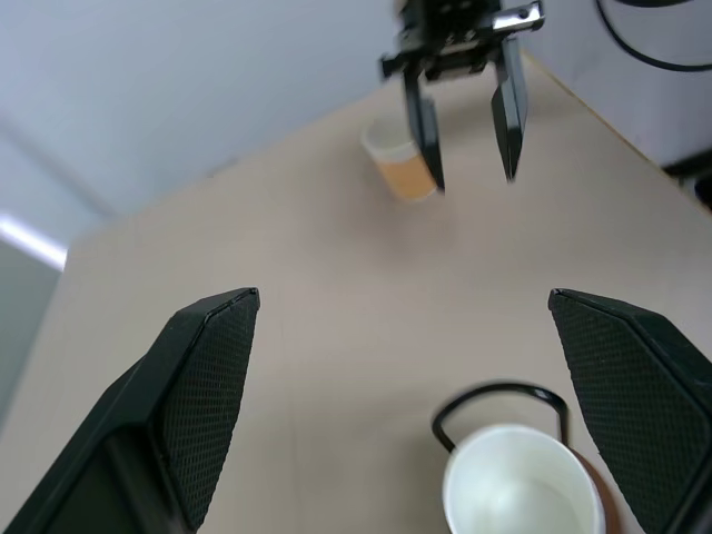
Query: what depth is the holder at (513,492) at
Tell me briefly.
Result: Looks like 25.2 centimetres.
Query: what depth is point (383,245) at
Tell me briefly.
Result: Looks like 43.2 centimetres.
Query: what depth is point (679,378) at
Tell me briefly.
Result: Looks like 6.3 centimetres.
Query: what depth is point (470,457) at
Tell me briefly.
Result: Looks like 22.3 centimetres.
